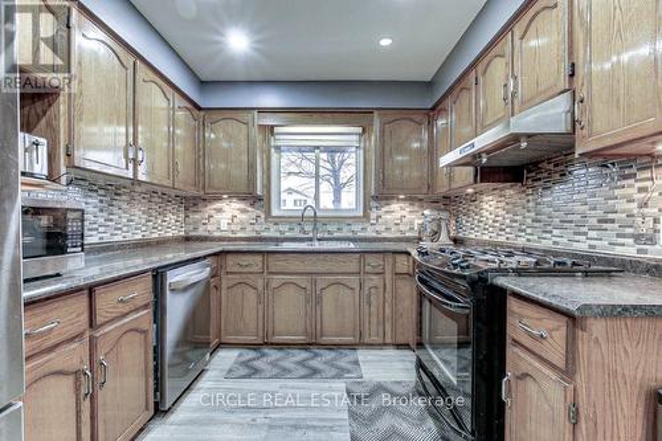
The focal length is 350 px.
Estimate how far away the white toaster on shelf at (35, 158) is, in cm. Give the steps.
Opposite edges: (34, 135), (34, 176)
Physical span ≈ 15.9 cm
Span in pixels = 176 − 135 = 41 px
Distance = focal length × physical span ÷ span in pixels = 350 × 15.9 ÷ 41 = 135.7 cm
